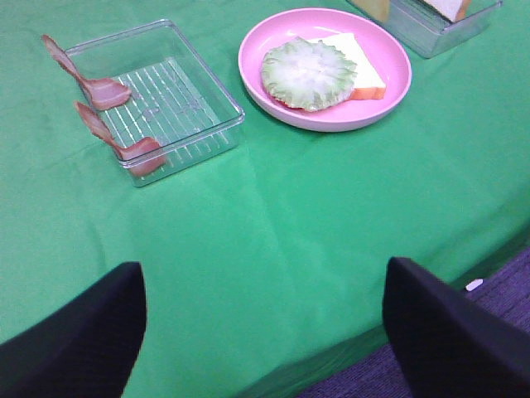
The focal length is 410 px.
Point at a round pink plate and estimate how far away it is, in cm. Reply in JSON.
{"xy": [304, 22], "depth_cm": 55.9}
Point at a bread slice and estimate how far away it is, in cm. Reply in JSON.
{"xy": [370, 87], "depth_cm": 48.6}
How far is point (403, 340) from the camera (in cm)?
10.8
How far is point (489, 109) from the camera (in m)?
0.504
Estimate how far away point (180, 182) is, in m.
0.422
